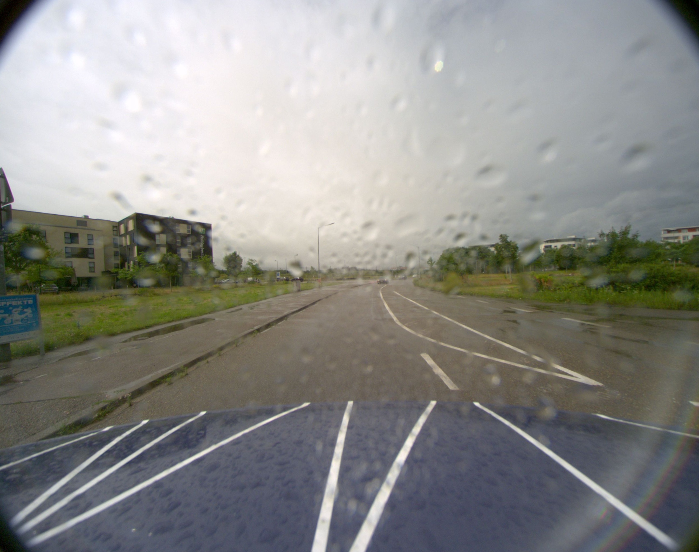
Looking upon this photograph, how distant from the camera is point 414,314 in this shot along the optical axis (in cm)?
1071

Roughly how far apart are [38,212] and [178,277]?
26.6m

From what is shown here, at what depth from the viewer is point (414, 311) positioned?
11674mm

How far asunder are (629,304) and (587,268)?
4428 millimetres

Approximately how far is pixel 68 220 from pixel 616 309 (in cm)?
8519

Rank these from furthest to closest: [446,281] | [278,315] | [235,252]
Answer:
1. [235,252]
2. [446,281]
3. [278,315]

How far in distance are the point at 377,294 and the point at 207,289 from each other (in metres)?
23.3

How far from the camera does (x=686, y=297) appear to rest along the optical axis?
10.8m

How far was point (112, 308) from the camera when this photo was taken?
14232mm

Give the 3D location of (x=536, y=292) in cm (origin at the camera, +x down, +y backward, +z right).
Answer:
(83, -1482, 1122)

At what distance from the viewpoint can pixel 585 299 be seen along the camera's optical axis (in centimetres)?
1249

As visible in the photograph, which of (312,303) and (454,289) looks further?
(454,289)

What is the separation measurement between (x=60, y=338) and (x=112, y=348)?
2451 mm

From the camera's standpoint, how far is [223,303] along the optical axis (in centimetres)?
1501

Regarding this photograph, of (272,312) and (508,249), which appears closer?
(272,312)

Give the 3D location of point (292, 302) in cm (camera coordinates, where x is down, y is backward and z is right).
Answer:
(147, -1496, -356)

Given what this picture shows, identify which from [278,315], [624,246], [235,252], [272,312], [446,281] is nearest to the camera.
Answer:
[278,315]

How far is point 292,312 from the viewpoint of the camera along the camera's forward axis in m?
11.3

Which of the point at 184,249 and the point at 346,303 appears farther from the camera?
the point at 184,249

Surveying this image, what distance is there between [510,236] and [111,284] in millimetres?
74581

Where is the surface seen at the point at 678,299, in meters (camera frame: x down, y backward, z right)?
(0.87, -10.44, 13.92)

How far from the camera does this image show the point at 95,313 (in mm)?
12569

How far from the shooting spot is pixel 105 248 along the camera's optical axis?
55182 millimetres
